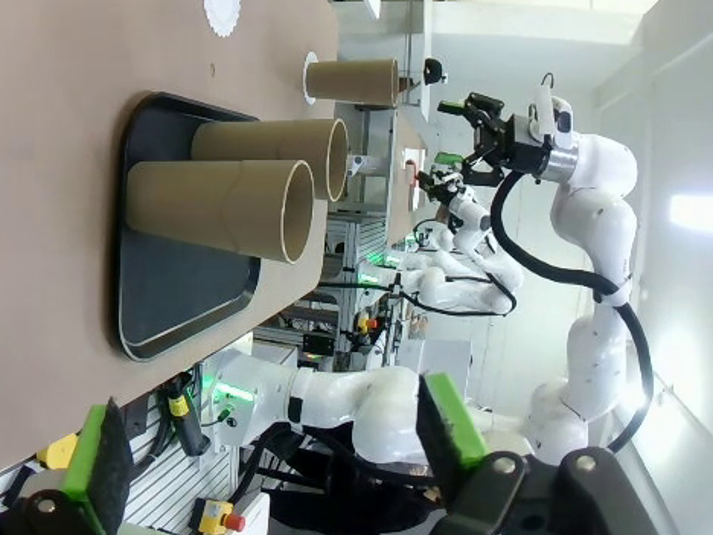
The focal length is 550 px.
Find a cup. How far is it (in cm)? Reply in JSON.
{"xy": [250, 208], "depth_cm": 42.7}
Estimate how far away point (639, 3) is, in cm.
326.3
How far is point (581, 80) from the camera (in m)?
3.924
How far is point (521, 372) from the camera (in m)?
4.063
